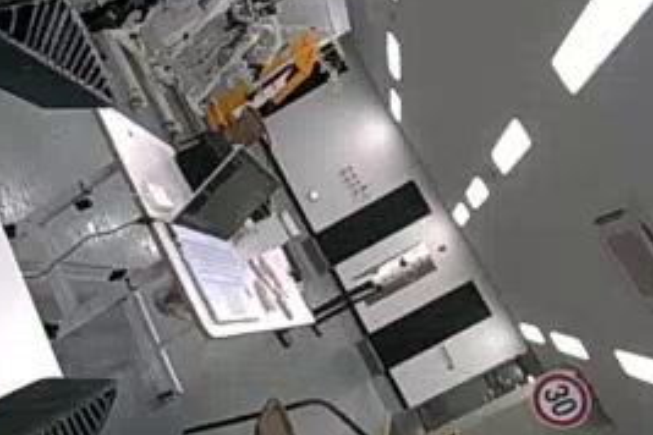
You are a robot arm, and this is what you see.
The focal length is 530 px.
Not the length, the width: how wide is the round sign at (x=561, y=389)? 46.3 cm
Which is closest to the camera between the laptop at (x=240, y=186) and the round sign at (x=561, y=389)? the laptop
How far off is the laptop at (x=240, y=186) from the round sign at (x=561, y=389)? 404.6 cm
